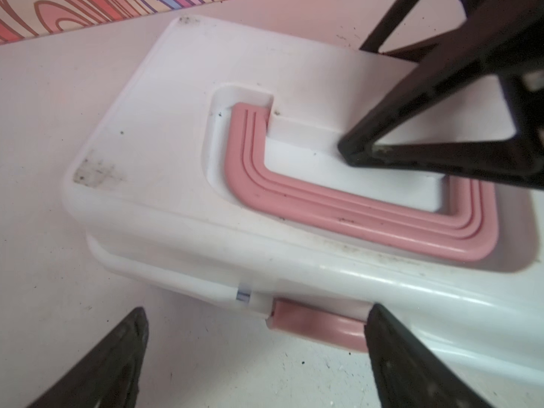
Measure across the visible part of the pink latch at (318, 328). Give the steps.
True span ≈ 1.3 cm
Edge pixels: (315, 340), (323, 311)
Span in pixels = √((323 − 315)² + (340 − 311)²) = 30 px
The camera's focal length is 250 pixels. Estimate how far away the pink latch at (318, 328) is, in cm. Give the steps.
Distance = focal length × true span ÷ span in pixels = 250 × 1.3 ÷ 30 = 10.8 cm
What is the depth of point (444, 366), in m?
0.063
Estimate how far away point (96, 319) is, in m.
0.185
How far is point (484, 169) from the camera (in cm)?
9.2
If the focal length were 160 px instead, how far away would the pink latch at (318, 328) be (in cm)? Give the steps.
Distance = focal length × true span ÷ span in pixels = 160 × 1.3 ÷ 30 = 6.9 cm
